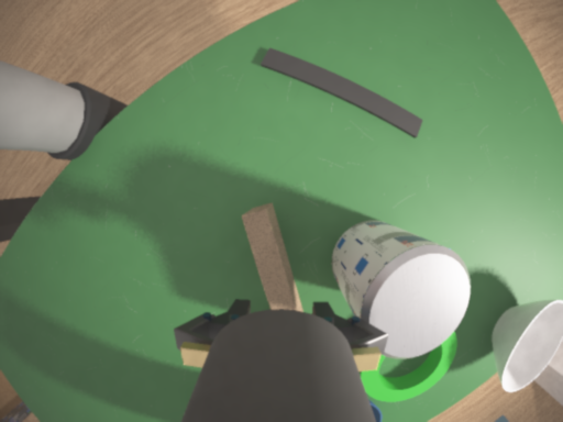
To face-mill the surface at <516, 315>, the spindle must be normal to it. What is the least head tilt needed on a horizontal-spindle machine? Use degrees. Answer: Roughly 28 deg.
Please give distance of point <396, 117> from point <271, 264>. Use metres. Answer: Roughly 0.171 m.
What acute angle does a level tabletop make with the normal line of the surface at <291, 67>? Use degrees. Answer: Roughly 89 deg.
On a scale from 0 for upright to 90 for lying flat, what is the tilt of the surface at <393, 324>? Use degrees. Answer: Roughly 90 deg.
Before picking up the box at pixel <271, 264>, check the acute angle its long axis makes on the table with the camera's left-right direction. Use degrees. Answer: Roughly 74 deg.
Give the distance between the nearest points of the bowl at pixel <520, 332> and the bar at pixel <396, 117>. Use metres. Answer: Roughly 0.235 m.
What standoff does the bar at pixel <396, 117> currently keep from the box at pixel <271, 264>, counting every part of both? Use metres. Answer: Roughly 0.112 m.
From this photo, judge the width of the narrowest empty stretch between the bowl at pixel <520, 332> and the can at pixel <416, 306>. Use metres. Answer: Roughly 0.150 m.
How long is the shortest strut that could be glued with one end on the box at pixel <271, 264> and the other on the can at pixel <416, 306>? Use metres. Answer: Roughly 0.036 m.
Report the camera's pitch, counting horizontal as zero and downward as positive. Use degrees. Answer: Roughly 84 deg.
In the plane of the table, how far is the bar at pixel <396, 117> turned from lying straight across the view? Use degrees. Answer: Roughly 24 deg.
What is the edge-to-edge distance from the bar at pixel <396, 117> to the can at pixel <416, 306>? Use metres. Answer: Roughly 0.086 m.
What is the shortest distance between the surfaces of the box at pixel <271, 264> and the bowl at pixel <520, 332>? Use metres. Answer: Roughly 0.224 m.
